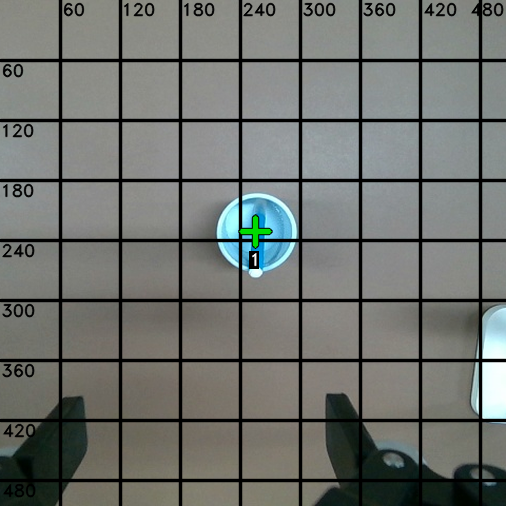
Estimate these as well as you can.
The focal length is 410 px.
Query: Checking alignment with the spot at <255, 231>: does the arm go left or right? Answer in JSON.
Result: {"answer": "right"}
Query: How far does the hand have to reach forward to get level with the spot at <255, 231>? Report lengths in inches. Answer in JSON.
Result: {"answer_in": 12.9}
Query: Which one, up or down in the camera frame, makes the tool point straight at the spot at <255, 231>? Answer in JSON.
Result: {"answer": "up"}
